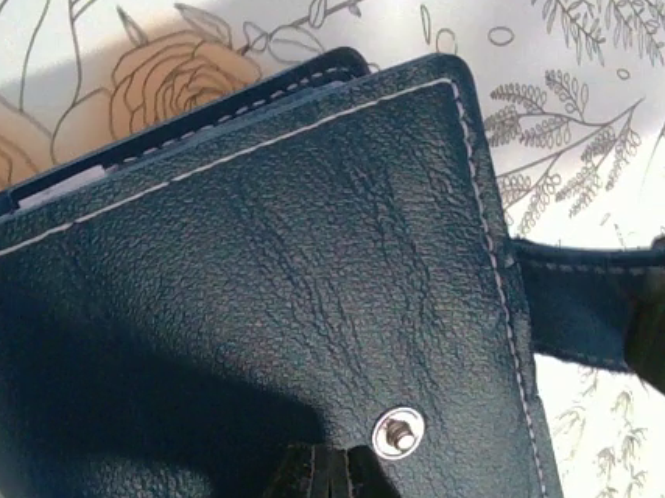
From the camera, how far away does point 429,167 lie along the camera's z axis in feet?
0.302

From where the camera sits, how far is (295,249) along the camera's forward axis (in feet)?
0.284

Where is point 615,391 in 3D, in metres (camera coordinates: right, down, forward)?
(0.076, 0.038, 0.183)

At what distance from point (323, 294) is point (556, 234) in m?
0.089

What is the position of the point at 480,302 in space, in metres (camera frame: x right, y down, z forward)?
(0.022, 0.008, 0.101)

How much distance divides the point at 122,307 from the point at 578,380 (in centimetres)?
13.0

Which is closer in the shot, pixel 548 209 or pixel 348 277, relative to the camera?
pixel 348 277

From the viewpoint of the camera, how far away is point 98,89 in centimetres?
9.3

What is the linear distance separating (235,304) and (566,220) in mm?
103

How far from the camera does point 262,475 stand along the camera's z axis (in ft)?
0.302

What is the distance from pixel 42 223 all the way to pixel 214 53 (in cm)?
4.2

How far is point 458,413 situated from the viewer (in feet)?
0.338

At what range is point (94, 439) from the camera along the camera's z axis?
0.081m

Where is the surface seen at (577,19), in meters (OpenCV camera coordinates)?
(0.056, -0.053, 0.155)

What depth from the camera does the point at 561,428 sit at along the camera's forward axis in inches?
6.70

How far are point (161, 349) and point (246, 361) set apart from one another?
0.011m

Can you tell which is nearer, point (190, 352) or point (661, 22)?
point (190, 352)

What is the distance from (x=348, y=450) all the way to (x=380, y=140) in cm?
4.1

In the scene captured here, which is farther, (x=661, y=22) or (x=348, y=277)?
(x=661, y=22)

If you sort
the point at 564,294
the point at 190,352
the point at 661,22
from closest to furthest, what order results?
the point at 190,352, the point at 564,294, the point at 661,22

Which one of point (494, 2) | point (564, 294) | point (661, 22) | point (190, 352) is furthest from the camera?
point (661, 22)

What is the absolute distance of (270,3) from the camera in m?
0.107

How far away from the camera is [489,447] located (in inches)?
4.18
